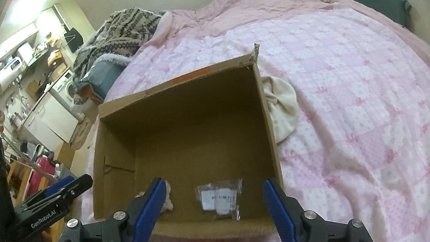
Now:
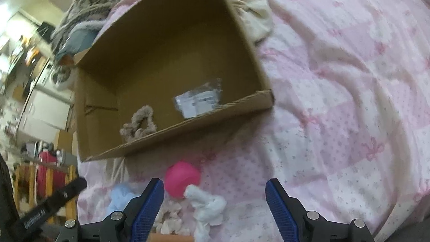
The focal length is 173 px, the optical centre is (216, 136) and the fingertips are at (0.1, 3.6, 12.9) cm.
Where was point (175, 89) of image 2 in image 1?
[197, 177]
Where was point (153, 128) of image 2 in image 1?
[170, 207]
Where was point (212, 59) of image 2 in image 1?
[237, 157]
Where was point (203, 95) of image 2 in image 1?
[224, 192]
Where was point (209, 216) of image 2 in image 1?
out of view
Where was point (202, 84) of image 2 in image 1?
[224, 180]
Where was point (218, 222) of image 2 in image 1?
out of view
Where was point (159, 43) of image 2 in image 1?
[187, 121]
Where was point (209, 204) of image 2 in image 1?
out of view
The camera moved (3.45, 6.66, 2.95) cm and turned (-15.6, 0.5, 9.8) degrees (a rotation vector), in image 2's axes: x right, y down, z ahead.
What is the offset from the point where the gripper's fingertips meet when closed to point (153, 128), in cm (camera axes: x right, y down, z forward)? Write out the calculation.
Same point in image 1: (170, 207)
Lens distortion: too large to triangulate
Estimated depth ~ 26.3 cm
Right of the camera ~ -9.9 cm
Down from the camera ~ -1.3 cm
From the fingertips = (right, down, depth) - fingertips = (-9.9, -1.3, 26.3) - (0.1, 3.6, 12.9) = (-10.0, -4.9, 13.4) cm
Is that point where the fingertips would close? no
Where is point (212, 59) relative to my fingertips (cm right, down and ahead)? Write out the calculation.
Same point in image 1: (237, 157)
Lens distortion: too large to triangulate
Estimated depth ~ 23.6 cm
Right of the camera ~ -0.6 cm
Down from the camera ~ -11.3 cm
From the fingertips = (right, down, depth) - fingertips = (-0.6, -11.3, 23.6) - (0.1, 3.6, 12.9) = (-0.7, -14.9, 10.7) cm
Is that point where the fingertips would close? no
